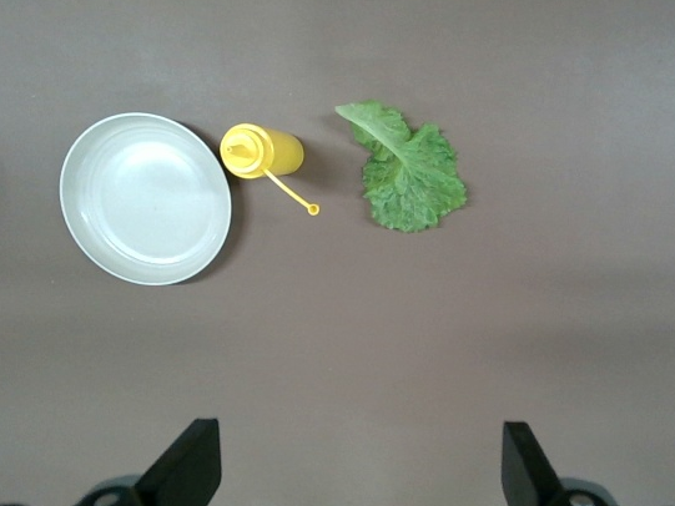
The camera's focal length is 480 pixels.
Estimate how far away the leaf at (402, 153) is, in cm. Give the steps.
Physical size: about 14.2 cm
Opposite edges: (387, 107), (427, 227)
Size in the image = sqrt((427 - 387)^2 + (227 - 107)^2) = 126 px
Depth = focal length * physical size / size in the image = 480 * 14.2 / 126 = 54.1 cm
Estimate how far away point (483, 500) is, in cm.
64.9
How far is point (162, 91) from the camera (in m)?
0.547
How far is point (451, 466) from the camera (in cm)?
64.0
